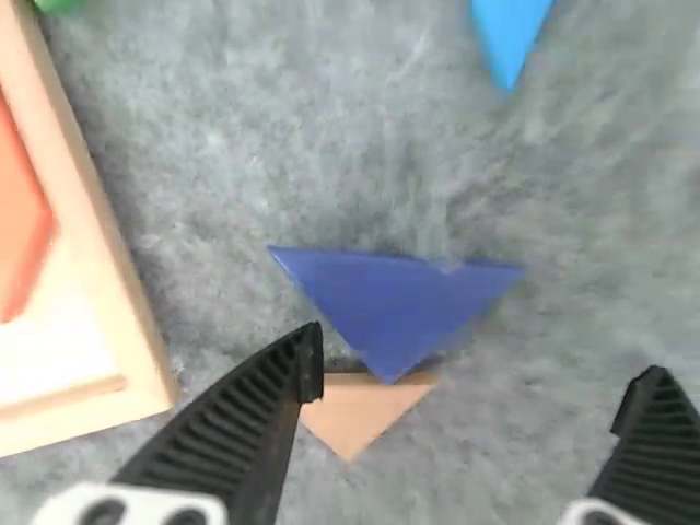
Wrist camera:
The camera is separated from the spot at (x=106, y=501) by 0.07 m.
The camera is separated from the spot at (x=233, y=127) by 0.12 m.
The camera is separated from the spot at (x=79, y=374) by 0.14 m.
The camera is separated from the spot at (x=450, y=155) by 0.13 m.
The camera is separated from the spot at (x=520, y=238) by 0.13 m.
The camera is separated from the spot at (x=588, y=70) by 0.12 m.
